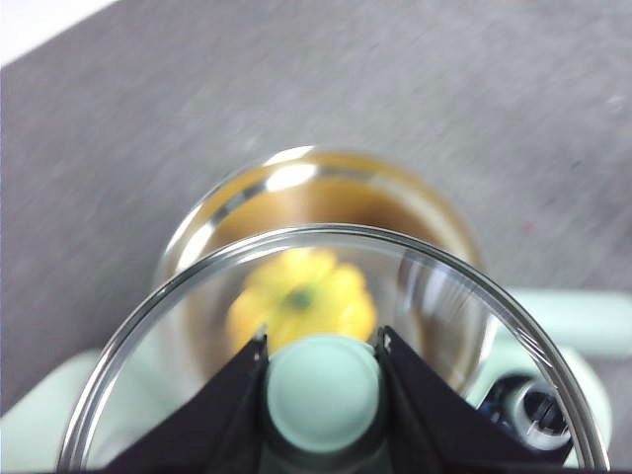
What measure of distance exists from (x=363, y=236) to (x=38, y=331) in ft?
0.957

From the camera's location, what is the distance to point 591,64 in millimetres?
482

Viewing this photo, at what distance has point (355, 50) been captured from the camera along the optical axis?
495mm

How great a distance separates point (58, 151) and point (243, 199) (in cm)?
28.0

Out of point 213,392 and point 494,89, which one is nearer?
point 213,392

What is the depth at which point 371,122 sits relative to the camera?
44.5 centimetres

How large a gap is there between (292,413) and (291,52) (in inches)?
18.36

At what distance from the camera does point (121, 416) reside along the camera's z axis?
0.473ft

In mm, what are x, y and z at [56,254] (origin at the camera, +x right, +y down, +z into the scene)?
(-221, 14, 373)

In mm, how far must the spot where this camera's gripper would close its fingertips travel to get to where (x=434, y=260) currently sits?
68

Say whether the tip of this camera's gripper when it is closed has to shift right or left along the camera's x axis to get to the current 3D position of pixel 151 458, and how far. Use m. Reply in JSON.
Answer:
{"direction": "left", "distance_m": 0.027}

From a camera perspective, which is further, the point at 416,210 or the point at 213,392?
the point at 416,210

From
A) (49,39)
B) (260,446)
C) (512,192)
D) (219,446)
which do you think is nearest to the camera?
(219,446)

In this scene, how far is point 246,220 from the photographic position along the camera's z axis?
0.248 metres

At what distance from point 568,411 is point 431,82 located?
0.398 metres

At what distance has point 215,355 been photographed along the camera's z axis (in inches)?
6.97

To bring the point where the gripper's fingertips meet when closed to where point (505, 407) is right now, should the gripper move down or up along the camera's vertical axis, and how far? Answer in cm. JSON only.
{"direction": "down", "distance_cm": 6.7}

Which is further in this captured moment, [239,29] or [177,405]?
[239,29]

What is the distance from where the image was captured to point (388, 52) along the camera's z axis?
494mm

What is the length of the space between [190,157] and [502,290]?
1.103 feet

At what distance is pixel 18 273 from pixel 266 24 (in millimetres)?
361

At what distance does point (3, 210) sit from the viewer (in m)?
0.397

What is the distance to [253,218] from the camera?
9.84 inches

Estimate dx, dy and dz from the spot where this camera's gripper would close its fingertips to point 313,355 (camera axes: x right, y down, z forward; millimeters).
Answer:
(-3, -3, -22)

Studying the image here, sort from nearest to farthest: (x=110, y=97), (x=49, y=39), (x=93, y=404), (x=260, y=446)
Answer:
(x=260, y=446) < (x=93, y=404) < (x=110, y=97) < (x=49, y=39)

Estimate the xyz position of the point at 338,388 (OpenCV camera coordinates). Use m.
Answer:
(0.003, 0.033, 0.097)

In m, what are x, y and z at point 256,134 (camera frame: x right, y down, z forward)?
(-0.066, -0.100, 0.437)
